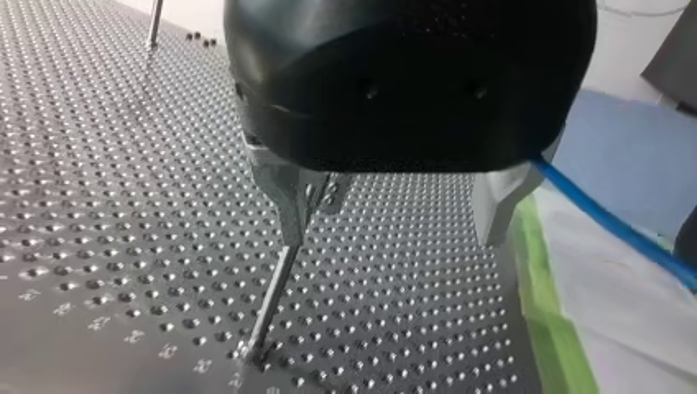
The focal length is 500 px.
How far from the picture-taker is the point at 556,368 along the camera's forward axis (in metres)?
0.382

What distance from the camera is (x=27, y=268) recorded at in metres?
0.283

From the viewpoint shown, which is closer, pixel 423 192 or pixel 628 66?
pixel 423 192

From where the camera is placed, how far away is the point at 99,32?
2.241 feet

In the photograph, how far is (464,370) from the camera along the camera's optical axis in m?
0.342

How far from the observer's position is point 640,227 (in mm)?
864

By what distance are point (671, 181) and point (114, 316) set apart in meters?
1.043

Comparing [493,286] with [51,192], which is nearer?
[51,192]

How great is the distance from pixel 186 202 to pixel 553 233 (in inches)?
18.14

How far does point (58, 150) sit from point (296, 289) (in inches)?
8.86

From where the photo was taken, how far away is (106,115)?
48.2 centimetres

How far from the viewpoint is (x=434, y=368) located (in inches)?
13.12

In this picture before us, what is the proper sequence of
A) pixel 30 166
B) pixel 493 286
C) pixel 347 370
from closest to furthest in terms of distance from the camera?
1. pixel 347 370
2. pixel 30 166
3. pixel 493 286

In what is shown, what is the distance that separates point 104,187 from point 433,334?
0.267 meters

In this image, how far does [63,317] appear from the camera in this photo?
10.35 inches

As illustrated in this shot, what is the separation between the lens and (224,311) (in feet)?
1.015

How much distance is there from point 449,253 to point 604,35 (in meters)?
1.169

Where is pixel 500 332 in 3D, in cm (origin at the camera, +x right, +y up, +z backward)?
(11.6, -9.5, -39.7)

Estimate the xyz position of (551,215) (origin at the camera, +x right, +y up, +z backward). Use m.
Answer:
(0.279, -0.005, -0.709)

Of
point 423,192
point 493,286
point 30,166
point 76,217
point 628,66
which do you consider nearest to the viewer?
point 76,217

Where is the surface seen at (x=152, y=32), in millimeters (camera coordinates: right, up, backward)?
(-288, 257, -714)

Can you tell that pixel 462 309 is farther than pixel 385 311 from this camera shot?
Yes

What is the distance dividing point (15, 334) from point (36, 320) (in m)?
0.012
